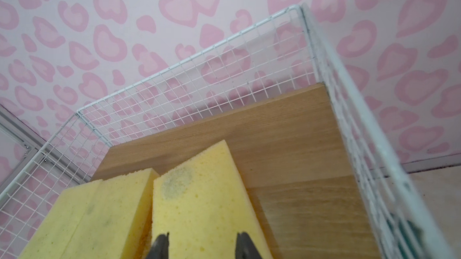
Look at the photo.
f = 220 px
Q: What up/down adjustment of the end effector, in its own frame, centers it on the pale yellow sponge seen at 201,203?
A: 2.0 cm down
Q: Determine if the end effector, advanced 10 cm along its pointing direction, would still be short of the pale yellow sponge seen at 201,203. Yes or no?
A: no
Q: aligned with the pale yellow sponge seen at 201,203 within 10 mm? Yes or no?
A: no
